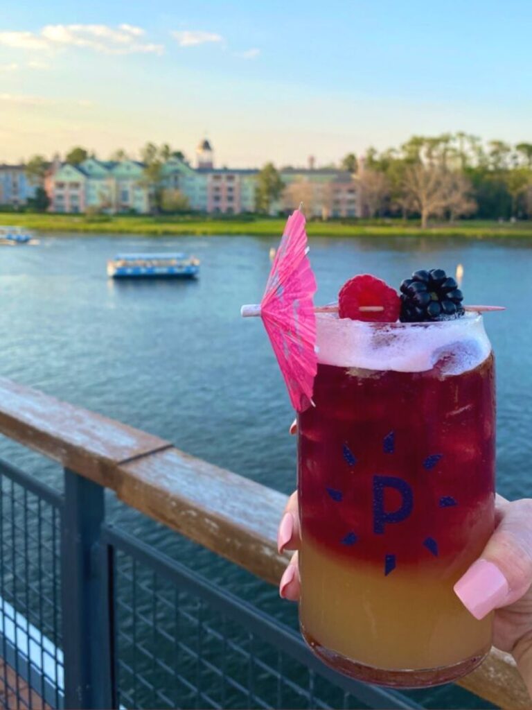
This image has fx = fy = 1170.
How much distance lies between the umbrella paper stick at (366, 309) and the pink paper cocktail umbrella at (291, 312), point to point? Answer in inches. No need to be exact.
1 in

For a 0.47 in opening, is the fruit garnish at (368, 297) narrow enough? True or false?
false

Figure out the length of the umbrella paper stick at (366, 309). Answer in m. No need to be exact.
0.10 m

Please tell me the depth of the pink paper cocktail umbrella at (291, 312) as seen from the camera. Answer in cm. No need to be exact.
42 cm

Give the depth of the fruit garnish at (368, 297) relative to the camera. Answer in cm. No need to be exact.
43 cm

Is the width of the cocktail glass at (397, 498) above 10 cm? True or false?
false

